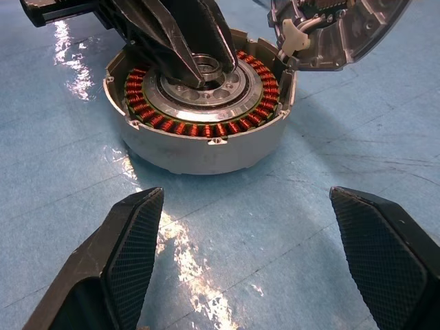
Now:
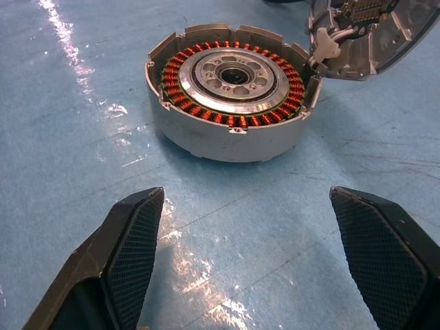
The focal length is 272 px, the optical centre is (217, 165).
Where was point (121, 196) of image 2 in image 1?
[87, 202]
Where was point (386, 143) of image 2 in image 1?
[371, 141]
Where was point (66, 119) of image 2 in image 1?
[36, 122]
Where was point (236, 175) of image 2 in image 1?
[209, 178]
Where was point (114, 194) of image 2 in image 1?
[80, 200]
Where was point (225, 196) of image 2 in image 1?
[196, 201]
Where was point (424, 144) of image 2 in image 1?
[411, 141]
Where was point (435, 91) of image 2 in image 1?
[425, 85]
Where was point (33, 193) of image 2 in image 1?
out of view
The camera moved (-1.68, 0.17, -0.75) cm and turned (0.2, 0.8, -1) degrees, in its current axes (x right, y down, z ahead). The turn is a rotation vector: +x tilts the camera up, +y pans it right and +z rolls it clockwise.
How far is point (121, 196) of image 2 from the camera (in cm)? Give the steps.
In image 1: (87, 202)
Lens distortion: small
Corrected for the turn = (87, 202) rotated by (-0.2, -0.8, 1) degrees = (82, 201)
Shift in x = 82 - 121 = -39 px
Pixels from centre = 82 - 217 = -135 px
Depth = (focal length * move right - pixels from centre * move ahead) / shift = (272 * (-1.68) - (-135) * (-0.75)) / (-39) = (-456.96 - 101.25) / (-39) = -558.21 / (-39) = 14.3 cm
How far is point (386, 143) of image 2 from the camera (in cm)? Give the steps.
In image 1: (371, 141)
Lens distortion: small
Corrected for the turn = (371, 141) rotated by (-0.2, -0.8, 1) degrees = (366, 145)
Shift in x = 366 - 386 = -20 px
Pixels from centre = 366 - 217 = 149 px
Depth = (focal length * move right - pixels from centre * move ahead) / shift = (272 * (-1.68) - 149 * (-0.75)) / (-20) = (-456.96 - (-111.75)) / (-20) = -345.21 / (-20) = 17.3 cm
